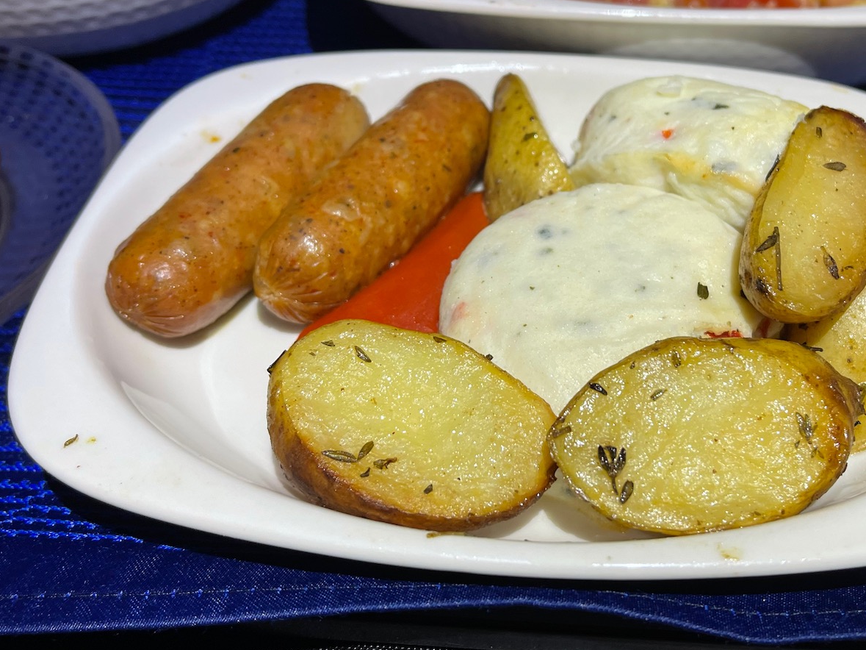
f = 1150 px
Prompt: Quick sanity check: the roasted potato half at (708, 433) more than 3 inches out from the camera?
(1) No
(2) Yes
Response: (2) Yes

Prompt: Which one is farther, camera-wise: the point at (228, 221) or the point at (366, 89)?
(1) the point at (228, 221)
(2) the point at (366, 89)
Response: (2) the point at (366, 89)

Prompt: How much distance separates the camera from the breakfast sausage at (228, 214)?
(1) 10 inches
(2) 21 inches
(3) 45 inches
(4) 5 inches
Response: (1) 10 inches

